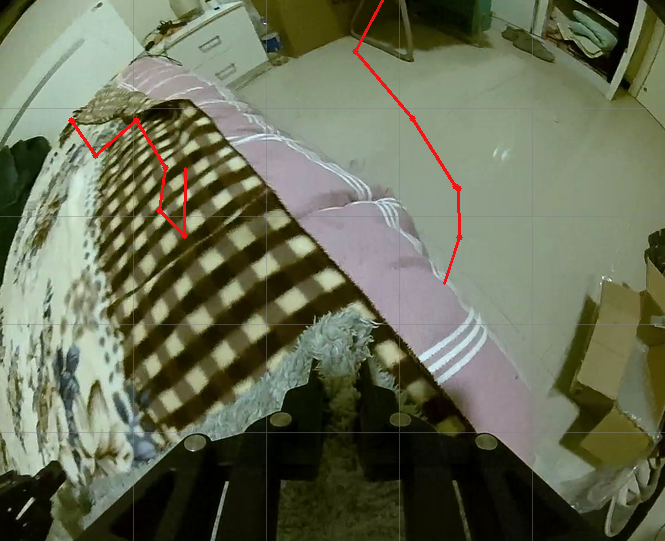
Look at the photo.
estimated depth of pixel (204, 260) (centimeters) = 23.0
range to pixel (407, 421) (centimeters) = 7.2
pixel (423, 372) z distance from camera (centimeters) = 18.2
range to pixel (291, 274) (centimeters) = 21.6
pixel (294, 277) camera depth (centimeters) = 21.5
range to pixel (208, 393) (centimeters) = 18.8
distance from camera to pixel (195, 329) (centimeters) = 20.8
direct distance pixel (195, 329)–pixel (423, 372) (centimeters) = 18.3
